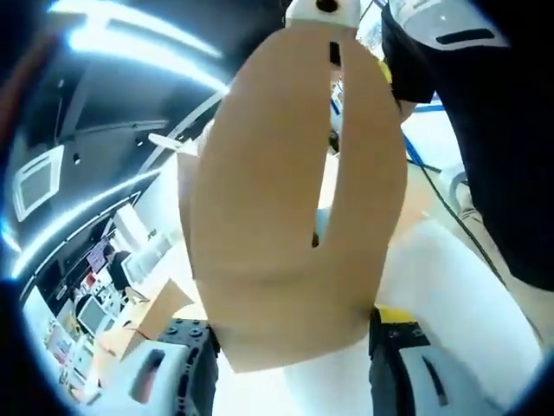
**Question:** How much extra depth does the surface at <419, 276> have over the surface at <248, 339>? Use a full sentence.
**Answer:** The depth of the surface at <419, 276> exceeds that of the surface at <248, 339> by 4.9 cm.

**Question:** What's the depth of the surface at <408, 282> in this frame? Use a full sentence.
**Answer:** The surface at <408, 282> is at a depth of 13.4 cm.

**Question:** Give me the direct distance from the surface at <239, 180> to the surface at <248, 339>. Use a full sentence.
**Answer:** The surface at <248, 339> lies at a distance from the surface at <239, 180> of about 7.9 cm.

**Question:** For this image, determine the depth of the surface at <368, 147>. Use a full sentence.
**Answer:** From the viewpoint of this photo, the surface at <368, 147> is 6.7 cm away.

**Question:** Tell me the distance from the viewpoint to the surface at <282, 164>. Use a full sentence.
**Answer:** From where the picture was taken, the surface at <282, 164> is about 6.3 cm away.

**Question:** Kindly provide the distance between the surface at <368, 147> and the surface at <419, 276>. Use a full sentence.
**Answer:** The real-world distance between the surface at <368, 147> and the surface at <419, 276> is approximately 13.2 cm.

